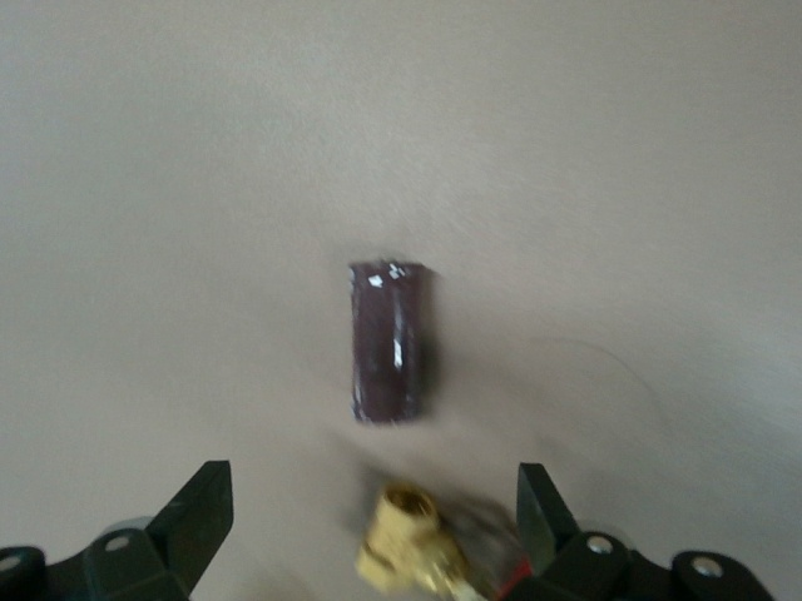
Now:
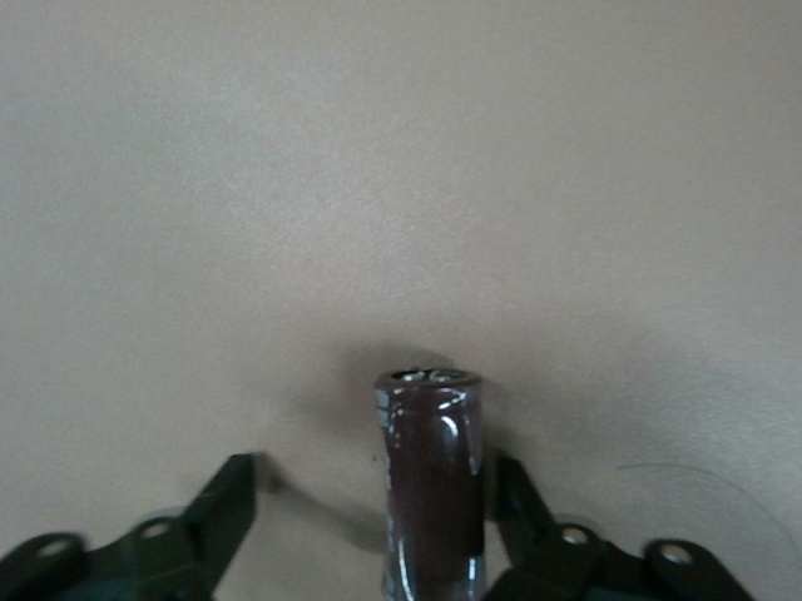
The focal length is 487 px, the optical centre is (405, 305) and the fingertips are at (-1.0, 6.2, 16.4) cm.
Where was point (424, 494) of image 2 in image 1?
[374, 339]
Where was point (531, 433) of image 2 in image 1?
[467, 312]
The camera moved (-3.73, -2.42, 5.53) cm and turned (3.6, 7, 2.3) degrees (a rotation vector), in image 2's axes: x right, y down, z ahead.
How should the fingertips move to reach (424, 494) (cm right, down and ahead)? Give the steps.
In image 1: (374, 339)
Lens distortion: small
With the camera's turn undone = (374, 339) rotated by (-3.6, -7, -2.3) degrees = (315, 373)
Parallax in y = 373 - 494 = -121 px
Pixels from centre = 373 - 305 = 68 px
Depth = (focal length * move down - pixels from centre * move ahead) / parallax = (487 * (-2.42) - 68 * 5.53) / (-121) = (-1178.54 - 376.04) / (-121) = -1554.58 / (-121) = 12.8 cm
Right of the camera = (x - centre x) * depth / focal length = (424 - 405) * 12.8 / 487 = 0.5 cm
Down from the camera = (y - centre y) * depth / focal length = (494 - 305) * 12.8 / 487 = 5.0 cm
From the fingertips = (right, down, depth) - fingertips = (0.5, 5.0, 12.8) - (-1.0, 6.2, 16.4) = (1.5, -1.2, -3.6) cm
Between the fingers? maybe
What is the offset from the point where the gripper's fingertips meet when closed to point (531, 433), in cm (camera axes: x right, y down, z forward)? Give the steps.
In image 1: (467, 312)
Lens distortion: small
With the camera's turn undone = (467, 312) rotated by (-3.6, -7, -2.3) degrees = (408, 341)
Parallax in x = 408 - 531 = -123 px
Pixels from centre = 408 - 405 = 3 px
Depth = (focal length * move right - pixels from centre * move ahead) / parallax = (487 * (-3.73) - 3 * 5.53) / (-123) = (-1816.51 - 16.59) / (-123) = -1833.1 / (-123) = 14.9 cm
Right of the camera = (x - centre x) * depth / focal length = (531 - 405) * 14.9 / 487 = 3.9 cm
Down from the camera = (y - centre y) * depth / focal length = (433 - 305) * 14.9 / 487 = 3.9 cm
From the fingertips = (right, down, depth) - fingertips = (3.9, 3.9, 14.9) - (-1.0, 6.2, 16.4) = (4.9, -2.3, -1.5) cm
Between the fingers? no
